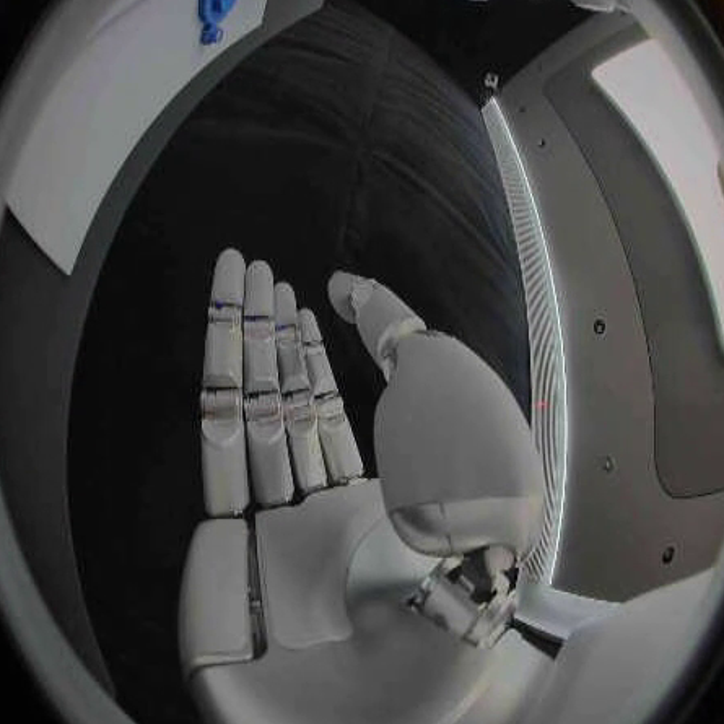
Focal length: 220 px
| closest between point x=337, y=171 and point x=440, y=241 | Point x=337, y=171. |
| point x=534, y=174 camera range | 111cm. |
| point x=243, y=212 camera depth | 49cm. |
| depth to point x=283, y=192 | 54cm. |
| lens-to-point x=500, y=233 distance | 104cm. |
| estimated depth of point x=485, y=209 | 101cm. |
| dist point x=534, y=174 to point x=283, y=192 | 179cm. |
| spatial distance point x=500, y=233 to point x=337, y=171 | 98cm. |
